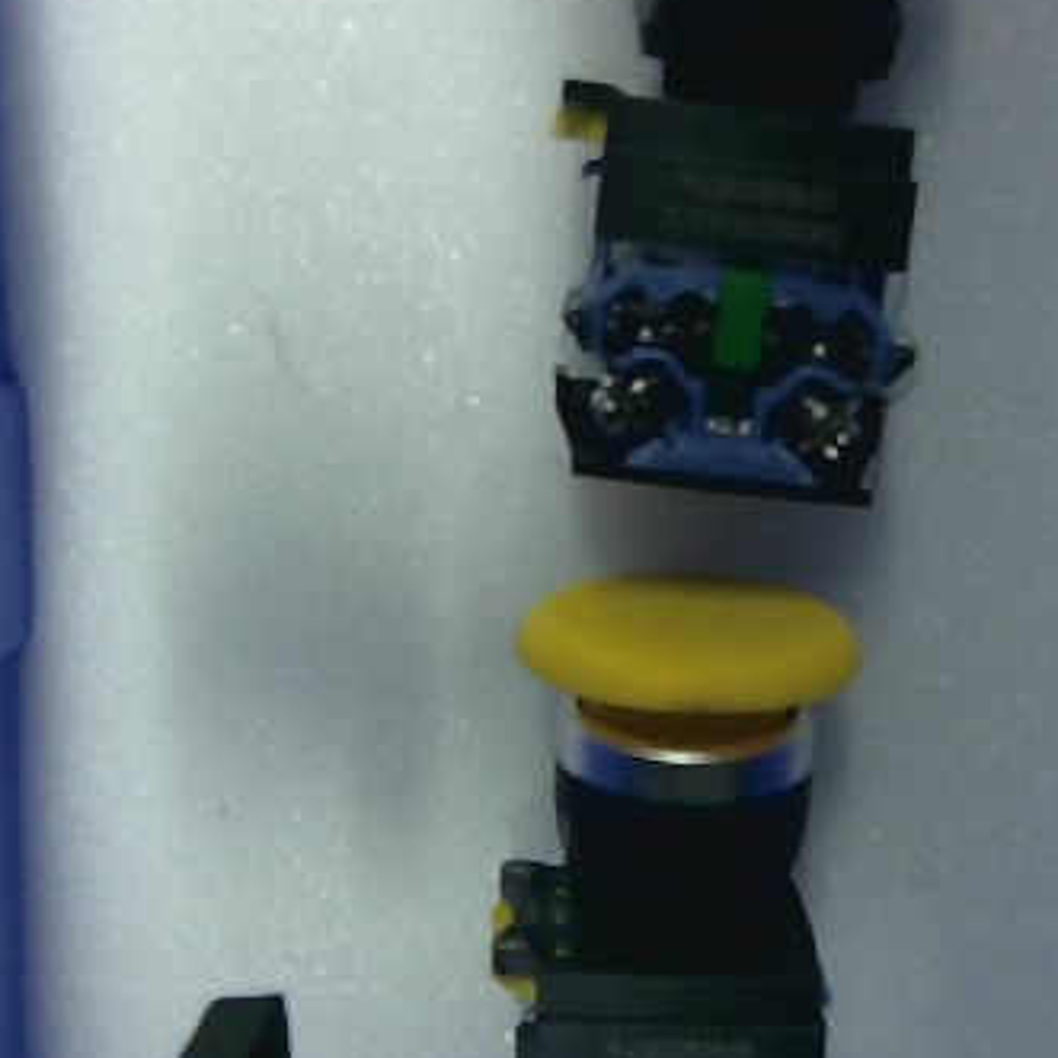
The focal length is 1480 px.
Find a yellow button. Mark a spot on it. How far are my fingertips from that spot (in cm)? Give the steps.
Where the fingertips would meet: at (756, 1025), depth ~ 16.0 cm
Yellow button: at (637, 640), depth ~ 16.5 cm
Ahead = object depth - fingertip depth = 16.5 - 16.0 = 0.5 cm
Right of the fingertips ~ -1.3 cm
Down from the fingertips ~ -4.1 cm
Distance = sqrt(ahead**2 + right**2 + down**2) = sqrt(0.5**2 + (-1.3)**2 + (-4.1)**2) = 4.3 cm
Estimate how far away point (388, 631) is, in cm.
19.3
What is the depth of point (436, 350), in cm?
18.8
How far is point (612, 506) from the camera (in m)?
0.191
